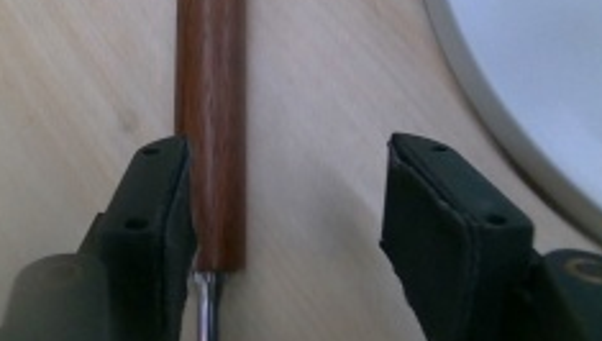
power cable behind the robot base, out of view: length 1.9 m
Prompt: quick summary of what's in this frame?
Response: Two dark gripper fingers are open over a table, with a brown wooden handle on a metal shaft by the left finger and part of a pale, round-edged object at upper right.

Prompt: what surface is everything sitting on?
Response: It's a light, wood-grained surface, like a tabletop.

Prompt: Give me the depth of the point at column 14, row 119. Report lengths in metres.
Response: 0.141m

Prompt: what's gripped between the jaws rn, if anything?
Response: nothing, jaws are open

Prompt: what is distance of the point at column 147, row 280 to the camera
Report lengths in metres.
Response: 0.070m

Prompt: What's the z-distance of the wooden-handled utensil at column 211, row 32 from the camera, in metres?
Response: 0.134m

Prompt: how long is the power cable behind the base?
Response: The power cable is 1.9 m long.

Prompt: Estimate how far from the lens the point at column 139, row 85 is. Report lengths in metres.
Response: 0.143m

